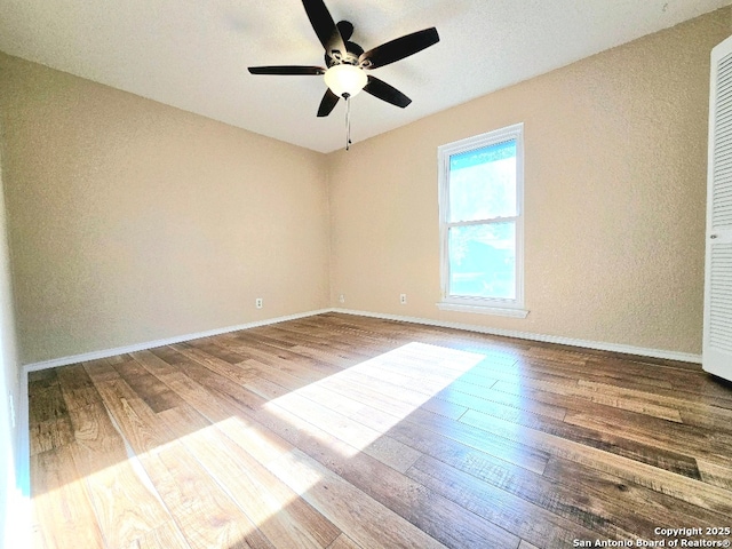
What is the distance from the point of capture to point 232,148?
343 centimetres

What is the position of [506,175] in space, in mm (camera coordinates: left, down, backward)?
(-1470, -1038, -2938)

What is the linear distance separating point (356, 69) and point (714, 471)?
2.73 meters

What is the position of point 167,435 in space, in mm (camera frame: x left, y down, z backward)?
(982, 795, -1386)

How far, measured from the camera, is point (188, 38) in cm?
207

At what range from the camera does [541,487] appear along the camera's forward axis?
39.6 inches

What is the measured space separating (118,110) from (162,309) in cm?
196

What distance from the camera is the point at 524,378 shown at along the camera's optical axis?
75.6 inches

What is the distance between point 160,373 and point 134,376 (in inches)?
6.6

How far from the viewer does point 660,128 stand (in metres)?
2.13

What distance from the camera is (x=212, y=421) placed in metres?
1.50

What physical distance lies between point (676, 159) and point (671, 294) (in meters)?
1.01

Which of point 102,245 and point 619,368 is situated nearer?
point 619,368

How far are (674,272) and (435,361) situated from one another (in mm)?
1930

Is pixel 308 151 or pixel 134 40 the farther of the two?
pixel 308 151

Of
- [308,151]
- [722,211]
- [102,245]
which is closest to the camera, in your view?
[722,211]

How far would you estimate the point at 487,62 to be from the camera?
2398mm

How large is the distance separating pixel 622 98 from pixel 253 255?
4.00 meters

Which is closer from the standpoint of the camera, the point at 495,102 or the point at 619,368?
the point at 619,368

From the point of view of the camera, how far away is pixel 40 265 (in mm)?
2305

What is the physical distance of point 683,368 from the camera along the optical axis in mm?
1981

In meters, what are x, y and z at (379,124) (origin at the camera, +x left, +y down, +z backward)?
(-0.17, -1.89, -3.53)

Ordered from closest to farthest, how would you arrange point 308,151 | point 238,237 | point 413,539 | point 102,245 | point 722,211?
1. point 413,539
2. point 722,211
3. point 102,245
4. point 238,237
5. point 308,151
